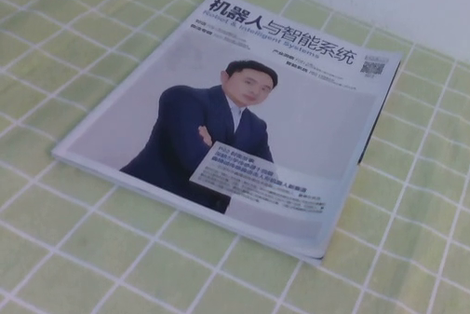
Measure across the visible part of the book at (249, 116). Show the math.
Physical size ≈ 21.1 cm
Edges: (134, 70), (360, 160)
Size in the image = √((360 - 134)² + (160 - 70)²) = 243 px
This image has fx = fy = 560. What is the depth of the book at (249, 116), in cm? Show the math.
Distance from the camera = focal length · physical size / size in the image = 560 · 21.1 / 243 = 48.6 cm
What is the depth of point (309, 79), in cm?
54.1
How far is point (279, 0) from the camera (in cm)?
61.6
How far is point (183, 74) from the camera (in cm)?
50.6
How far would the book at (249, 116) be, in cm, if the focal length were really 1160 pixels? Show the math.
Distance from the camera = focal length · physical size / size in the image = 1160 · 21.1 / 243 = 100.7 cm
